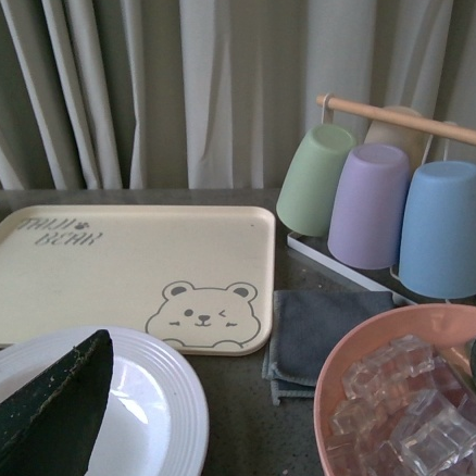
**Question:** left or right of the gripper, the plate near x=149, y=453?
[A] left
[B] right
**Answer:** A

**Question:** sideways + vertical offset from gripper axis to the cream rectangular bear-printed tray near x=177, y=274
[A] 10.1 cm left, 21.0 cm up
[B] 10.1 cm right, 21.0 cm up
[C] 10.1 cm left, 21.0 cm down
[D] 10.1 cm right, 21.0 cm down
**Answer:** C

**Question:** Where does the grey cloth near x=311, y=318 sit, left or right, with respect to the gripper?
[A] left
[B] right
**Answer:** B

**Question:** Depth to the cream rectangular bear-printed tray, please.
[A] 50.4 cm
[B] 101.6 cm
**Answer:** A

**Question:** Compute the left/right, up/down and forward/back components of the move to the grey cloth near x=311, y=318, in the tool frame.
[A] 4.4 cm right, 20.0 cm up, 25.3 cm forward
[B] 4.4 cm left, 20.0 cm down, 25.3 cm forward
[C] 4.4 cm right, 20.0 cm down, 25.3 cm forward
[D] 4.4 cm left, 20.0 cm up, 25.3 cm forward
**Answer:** C

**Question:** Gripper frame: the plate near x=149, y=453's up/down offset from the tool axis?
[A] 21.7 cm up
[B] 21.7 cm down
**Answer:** B

